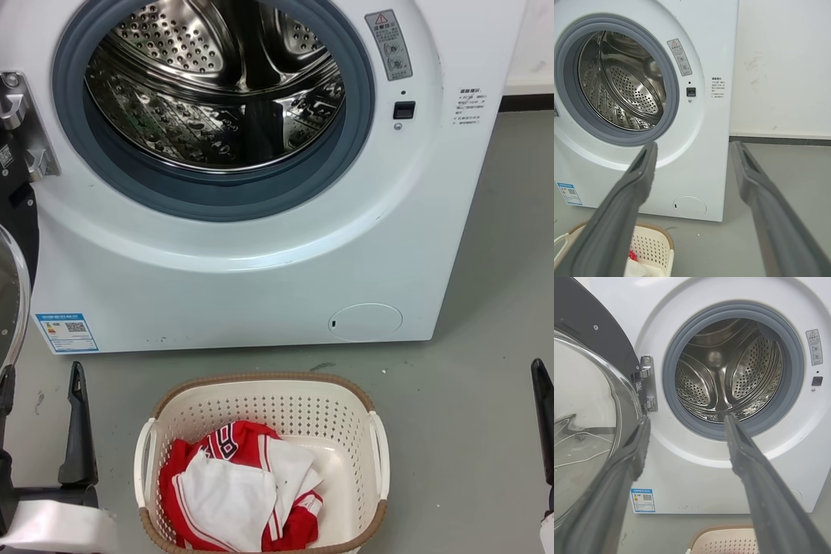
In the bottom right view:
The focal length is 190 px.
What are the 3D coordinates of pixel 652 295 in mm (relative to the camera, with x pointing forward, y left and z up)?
(375, 82, 246)

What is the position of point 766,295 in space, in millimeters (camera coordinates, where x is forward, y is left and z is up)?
(381, -154, 250)

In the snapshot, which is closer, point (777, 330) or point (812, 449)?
point (777, 330)

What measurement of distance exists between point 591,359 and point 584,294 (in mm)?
98

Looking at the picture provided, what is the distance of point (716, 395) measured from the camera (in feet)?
2.901

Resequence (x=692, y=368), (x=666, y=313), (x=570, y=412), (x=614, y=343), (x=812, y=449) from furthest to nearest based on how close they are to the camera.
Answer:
1. (x=692, y=368)
2. (x=812, y=449)
3. (x=666, y=313)
4. (x=614, y=343)
5. (x=570, y=412)

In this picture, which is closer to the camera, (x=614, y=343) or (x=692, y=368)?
(x=614, y=343)

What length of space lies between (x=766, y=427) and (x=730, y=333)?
0.440m

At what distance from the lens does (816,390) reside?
0.468 m

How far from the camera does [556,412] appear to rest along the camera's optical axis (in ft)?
0.853

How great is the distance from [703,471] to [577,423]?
0.379m

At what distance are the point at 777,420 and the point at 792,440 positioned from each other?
0.246 feet

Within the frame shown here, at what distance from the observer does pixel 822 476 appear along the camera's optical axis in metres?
0.568

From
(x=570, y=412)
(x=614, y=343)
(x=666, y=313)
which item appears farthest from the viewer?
(x=666, y=313)

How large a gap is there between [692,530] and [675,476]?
0.686 feet

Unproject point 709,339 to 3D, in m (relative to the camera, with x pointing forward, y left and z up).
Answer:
(0.765, -0.070, 0.311)

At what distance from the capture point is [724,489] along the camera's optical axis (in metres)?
0.599

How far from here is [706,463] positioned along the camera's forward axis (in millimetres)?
560

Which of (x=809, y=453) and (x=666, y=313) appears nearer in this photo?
(x=666, y=313)

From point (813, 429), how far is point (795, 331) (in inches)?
10.01

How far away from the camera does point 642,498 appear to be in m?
0.625

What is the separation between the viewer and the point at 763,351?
81.8 centimetres

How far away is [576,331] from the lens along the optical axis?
0.268m
